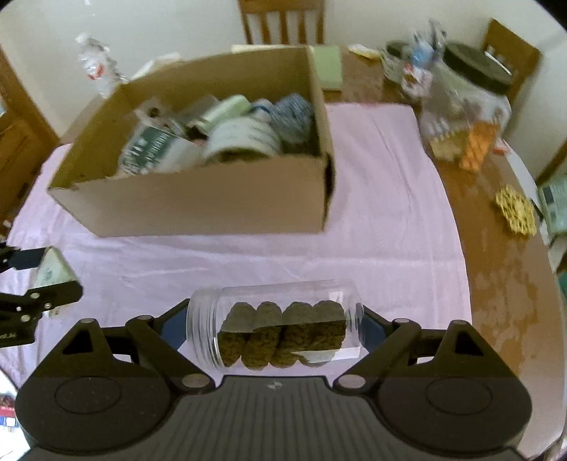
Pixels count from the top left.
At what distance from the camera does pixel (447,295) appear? 20.6 cm
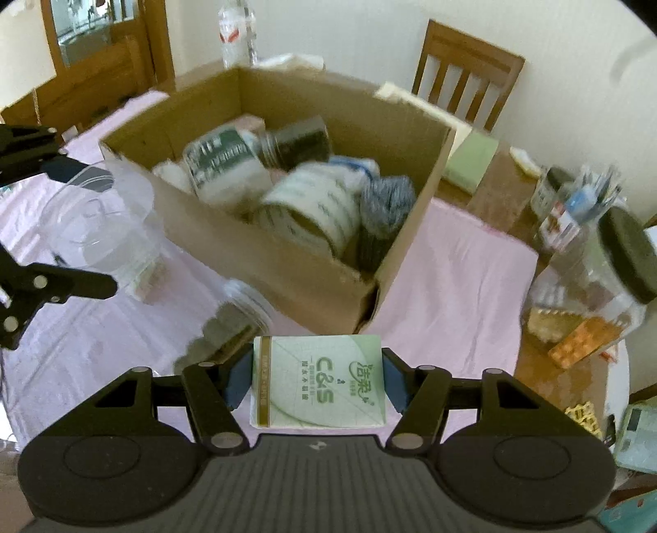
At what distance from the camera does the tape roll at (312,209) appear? 20.9 cm
